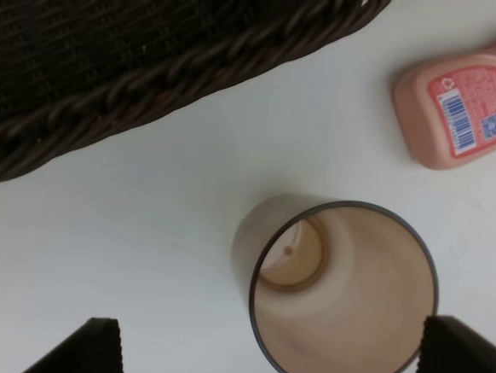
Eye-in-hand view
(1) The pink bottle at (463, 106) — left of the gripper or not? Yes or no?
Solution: no
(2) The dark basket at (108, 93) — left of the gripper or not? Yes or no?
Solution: yes
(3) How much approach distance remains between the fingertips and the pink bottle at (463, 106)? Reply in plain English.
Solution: Along the tool axis, the pink bottle at (463, 106) sits beyond the tool tip by 149 mm.
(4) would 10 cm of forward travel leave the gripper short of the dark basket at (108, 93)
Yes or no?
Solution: no
